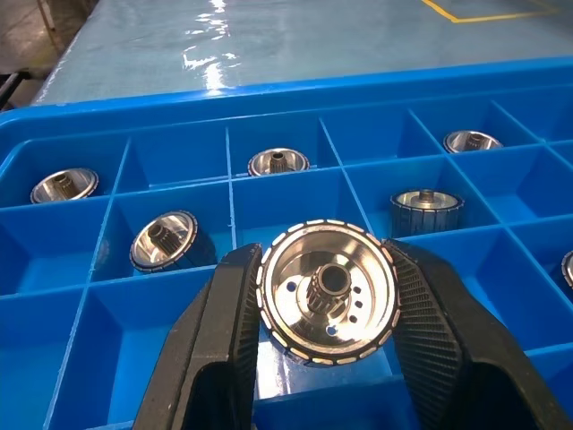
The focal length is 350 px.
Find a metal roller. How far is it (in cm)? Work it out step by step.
Position in the image: (327, 295)
Edge pixels: (315, 220), (337, 363)
Span in pixels = √((337 - 315)² + (363 - 220)²) = 145 px
Actual span ≈ 3.6 cm
Distance = focal length · actual span / span in pixels = 350 · 3.6 / 145 = 8.7 cm
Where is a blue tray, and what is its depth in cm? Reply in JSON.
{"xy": [86, 322], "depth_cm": 12.5}
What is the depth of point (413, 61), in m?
0.373
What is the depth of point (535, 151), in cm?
18.5
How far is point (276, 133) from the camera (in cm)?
20.7
